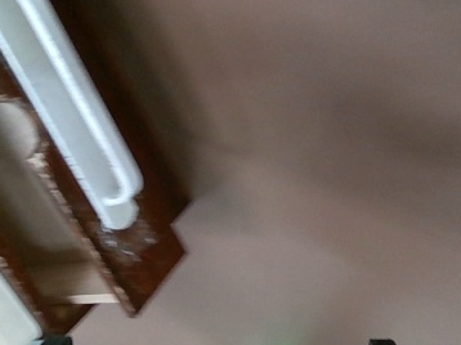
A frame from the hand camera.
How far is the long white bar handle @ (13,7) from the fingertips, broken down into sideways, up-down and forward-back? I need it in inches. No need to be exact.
6 inches left, 5 inches up, 7 inches forward
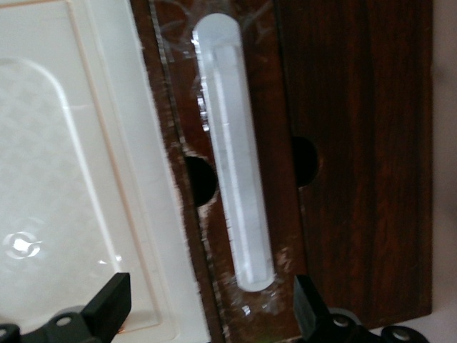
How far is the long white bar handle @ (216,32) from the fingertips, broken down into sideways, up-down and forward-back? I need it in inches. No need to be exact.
0 inches right, 6 inches up, 1 inch forward
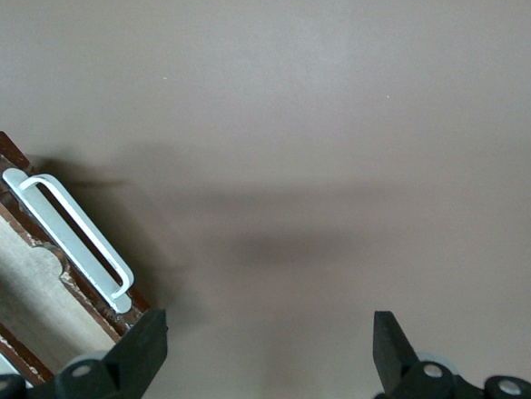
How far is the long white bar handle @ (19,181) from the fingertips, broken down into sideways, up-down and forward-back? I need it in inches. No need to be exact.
12 inches left, 1 inch up, 10 inches forward
